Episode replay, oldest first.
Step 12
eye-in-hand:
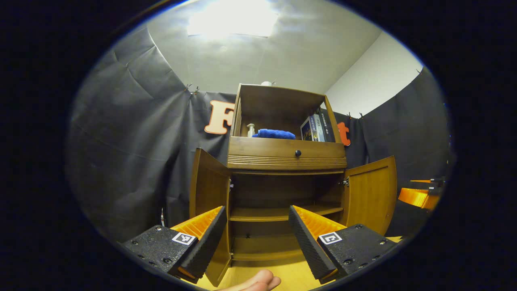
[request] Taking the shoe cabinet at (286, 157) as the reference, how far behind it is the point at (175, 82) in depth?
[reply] 216mm
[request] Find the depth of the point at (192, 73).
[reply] 1822mm
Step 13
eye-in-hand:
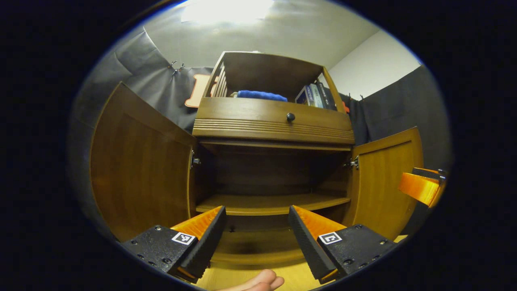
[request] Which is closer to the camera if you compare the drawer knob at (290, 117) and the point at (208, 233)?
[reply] the point at (208, 233)
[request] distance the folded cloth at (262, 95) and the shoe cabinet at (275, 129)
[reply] 154mm
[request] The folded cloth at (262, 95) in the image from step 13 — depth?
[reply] 401mm
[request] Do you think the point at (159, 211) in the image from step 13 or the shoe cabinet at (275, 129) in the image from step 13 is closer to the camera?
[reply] the point at (159, 211) in the image from step 13
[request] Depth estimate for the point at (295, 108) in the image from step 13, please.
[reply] 382mm
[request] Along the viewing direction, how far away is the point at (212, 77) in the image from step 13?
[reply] 409mm
